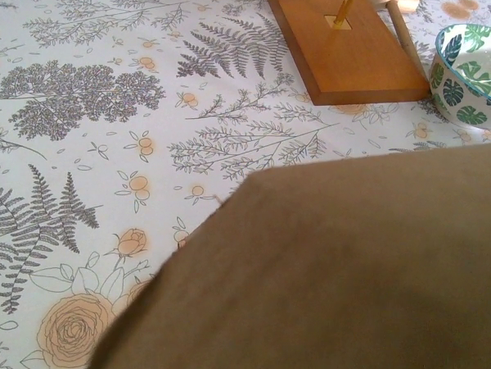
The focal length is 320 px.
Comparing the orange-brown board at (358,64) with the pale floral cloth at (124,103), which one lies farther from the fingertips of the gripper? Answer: the orange-brown board
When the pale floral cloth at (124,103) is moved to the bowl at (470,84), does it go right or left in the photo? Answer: right
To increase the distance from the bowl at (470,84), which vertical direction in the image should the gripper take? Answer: down
